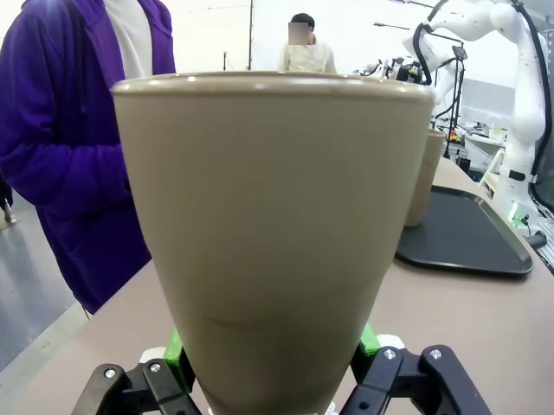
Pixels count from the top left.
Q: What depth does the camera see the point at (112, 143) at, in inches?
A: It's 19.9 in away.
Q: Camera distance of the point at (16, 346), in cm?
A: Around 115.6 cm.
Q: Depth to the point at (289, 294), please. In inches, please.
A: It's 2.6 in away.
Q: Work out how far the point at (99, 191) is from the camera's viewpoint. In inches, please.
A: Roughly 18.5 in.
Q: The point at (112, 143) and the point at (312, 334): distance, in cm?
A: Around 54.4 cm, point to point.
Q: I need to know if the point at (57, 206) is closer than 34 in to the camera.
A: Yes.
